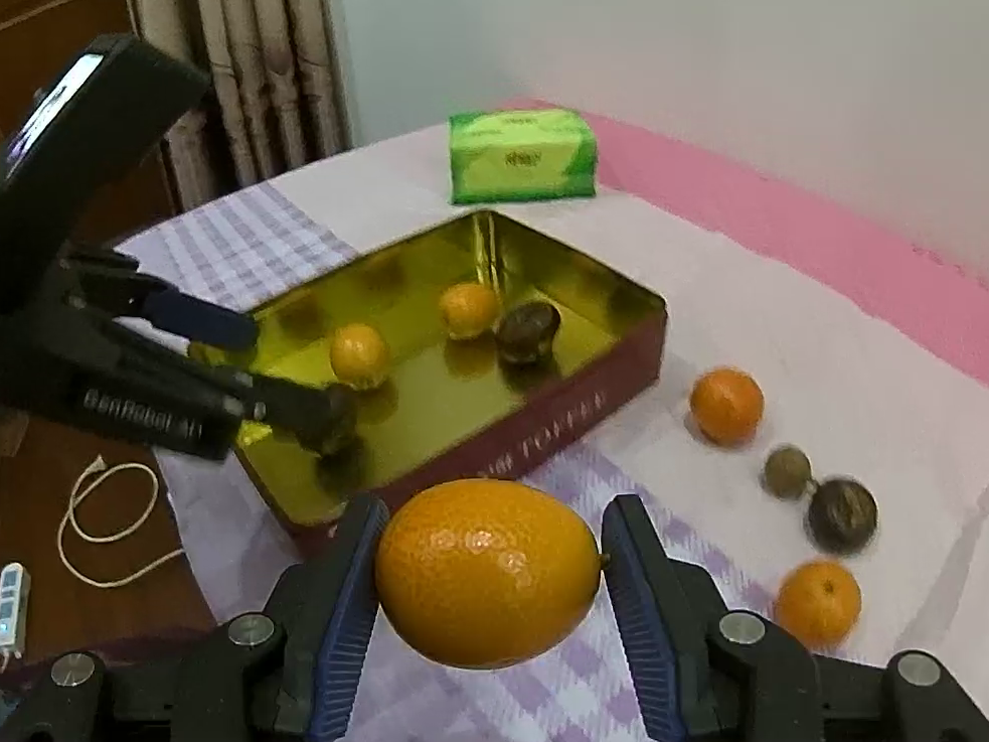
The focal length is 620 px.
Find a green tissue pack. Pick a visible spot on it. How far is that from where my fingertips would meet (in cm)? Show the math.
Where the fingertips would meet: at (498, 524), depth ~ 12.9 cm
Green tissue pack: at (517, 151), depth ~ 52.4 cm
Forward = object depth - fingertip depth = 52.4 - 12.9 = 39.5 cm
Right of the fingertips ~ 2.0 cm
Down from the fingertips ~ -21.4 cm
Total distance = sqrt(forward**2 + right**2 + down**2) = sqrt(39.5**2 + 2.0**2 + (-21.4)**2) = 45.0 cm
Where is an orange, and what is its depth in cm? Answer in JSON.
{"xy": [484, 570], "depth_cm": 9.4}
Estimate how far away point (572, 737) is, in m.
0.204
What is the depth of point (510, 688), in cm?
22.2
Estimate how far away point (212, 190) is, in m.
1.244
